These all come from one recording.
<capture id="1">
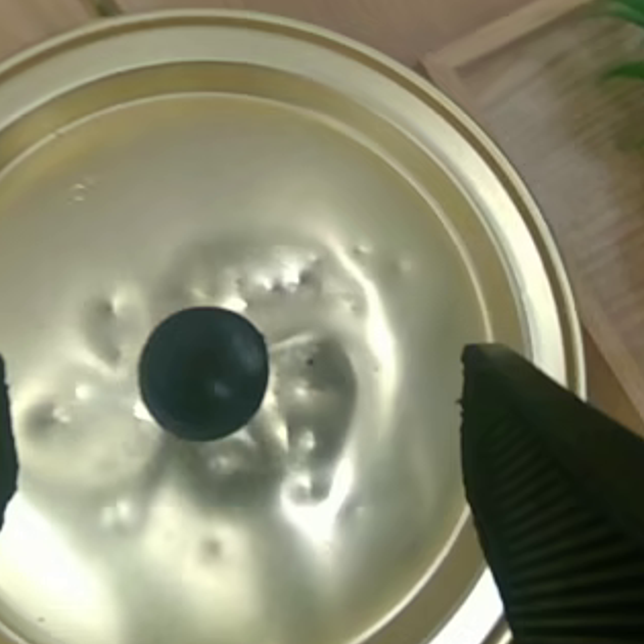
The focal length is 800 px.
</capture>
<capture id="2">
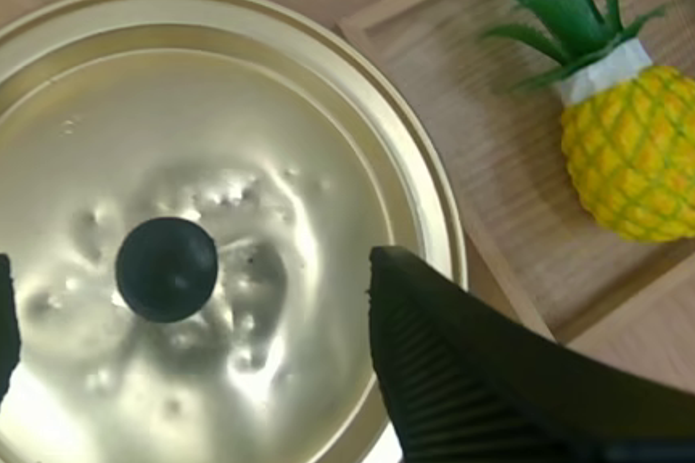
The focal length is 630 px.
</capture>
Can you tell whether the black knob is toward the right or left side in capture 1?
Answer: Left
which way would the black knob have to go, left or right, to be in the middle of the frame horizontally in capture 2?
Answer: Right
